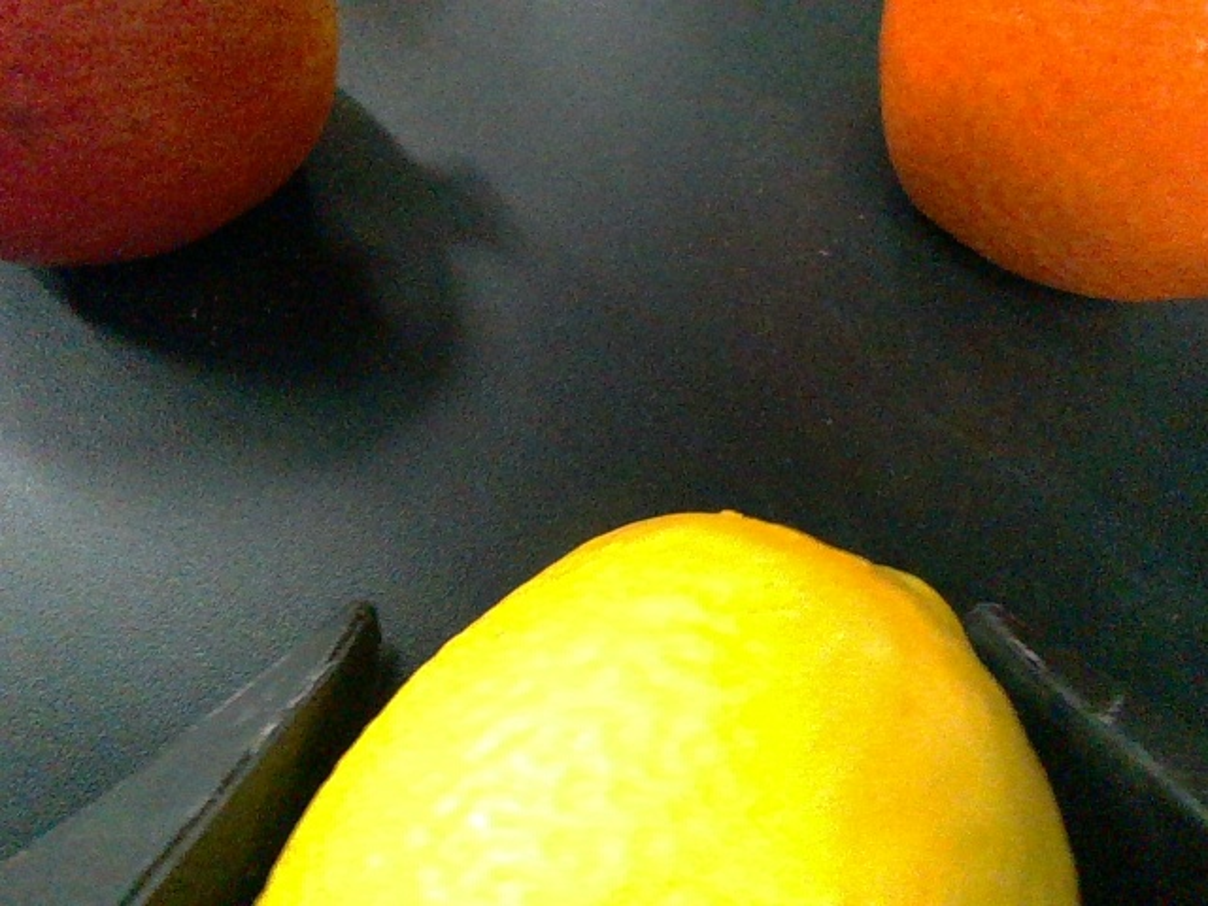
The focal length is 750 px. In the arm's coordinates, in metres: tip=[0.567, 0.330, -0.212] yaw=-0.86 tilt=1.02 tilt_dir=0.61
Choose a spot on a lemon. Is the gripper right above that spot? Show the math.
Lemon: pixel (699, 795)
Going straight down, the gripper lands at: (663, 630)
Error right in the picture ≈ -0.007 m, after correcting for the viewing angle (in raw pixels, the point is right of the landing spot)
Error up in the picture ≈ -0.024 m
Picture right, in the arm's axes = (cos(yaw), sin(yaw)) = (cos(-0.86), sin(-0.86)) = (0.652, -0.758)
Picture up, in the arm's axes = (-sin(yaw), cos(yaw)) = (0.758, 0.652)
Move = error right · picture right + error up · picture up = -0.007 · (0.652, -0.758) + (-0.024) · (0.758, 0.652) = (-0.023, -0.010) m
Target = tip + move = (0.567, 0.330) + (-0.023, -0.010) = (0.544, 0.320) m
Length of the move = √((-0.023)² + (-0.010)²) = 0.025 m
Lined up (within 0.02 m)? 0.025 ≥ 0.02, so no
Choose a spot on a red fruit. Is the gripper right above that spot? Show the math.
Red fruit: pixel (153, 114)
Going straight down, the gripper lands at: (663, 630)
Error right in the picture ≈ -0.067 m
Error up in the picture ≈ 0.047 m
Picture right, in the arm's axes = (cos(yaw), sin(yaw)) = (cos(-0.86), sin(-0.86)) = (0.652, -0.758)
Picture up, in the arm's axes = (-sin(yaw), cos(yaw)) = (0.758, 0.652)
Move = error right · picture right + error up · picture up = -0.067 · (0.652, -0.758) + 0.047 · (0.758, 0.652) = (-0.008, 0.081) m
Target = tip + move = (0.567, 0.330) + (-0.008, 0.081) = (0.559, 0.411) m
Length of the move = √((-0.008)² + 0.081²) = 0.081 m
Lined up (within 0.02 m)? 0.081 ≥ 0.02, so no
